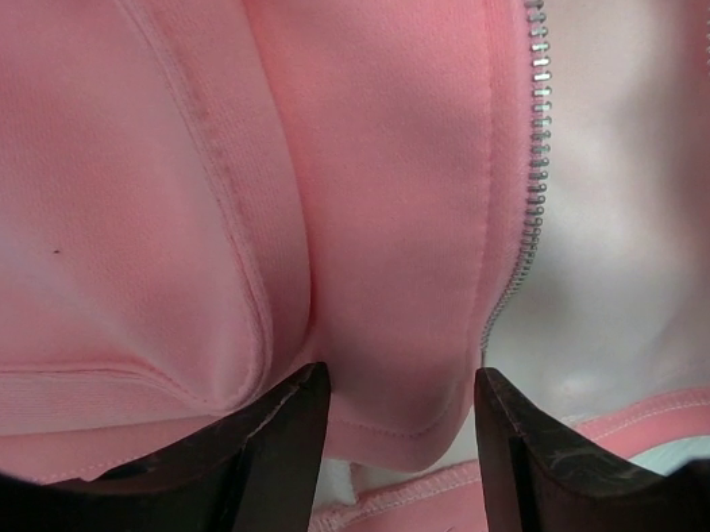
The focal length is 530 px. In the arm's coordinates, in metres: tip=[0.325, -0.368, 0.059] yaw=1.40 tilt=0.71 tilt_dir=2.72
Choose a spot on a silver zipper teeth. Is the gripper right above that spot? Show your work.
Silver zipper teeth: pixel (539, 62)
Spot straight below the gripper: (400, 377)
Offset right in the picture: about 0.022 m
Offset up in the picture: about 0.074 m
Picture right, in the arm's axes = (cos(yaw), sin(yaw)) = (cos(1.40), sin(1.40)) = (0.170, 0.985)
Picture up, in the arm's axes = (-sin(yaw), cos(yaw)) = (-0.985, 0.170)
Move = offset right * picture right + offset up * picture up = 0.022 * (0.170, 0.985) + 0.074 * (-0.985, 0.170) = (-0.069, 0.034) m
New position = tip + move = (0.325, -0.368) + (-0.069, 0.034) = (0.256, -0.334) m
Distance to move = sqrt((-0.069)^2 + 0.034^2) = 0.077 m
Lined up (within 0.02 m)? 0.077 >= 0.02, so no
